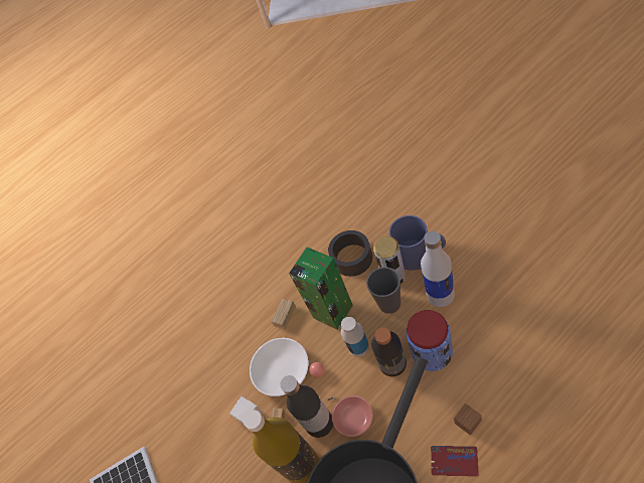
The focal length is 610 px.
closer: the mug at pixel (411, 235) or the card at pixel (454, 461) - The card
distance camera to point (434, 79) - 169 cm
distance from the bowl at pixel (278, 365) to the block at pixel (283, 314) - 11 cm
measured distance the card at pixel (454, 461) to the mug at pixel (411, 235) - 50 cm
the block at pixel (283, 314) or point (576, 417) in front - Point (576, 417)
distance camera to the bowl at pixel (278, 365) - 133 cm
